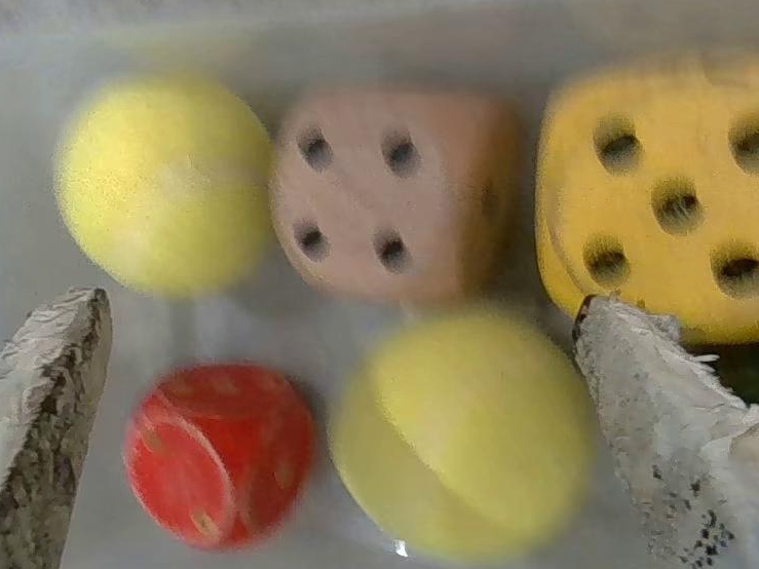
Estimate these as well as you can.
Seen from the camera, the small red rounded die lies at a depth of 0.207 m.
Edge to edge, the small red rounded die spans 0.064 m.
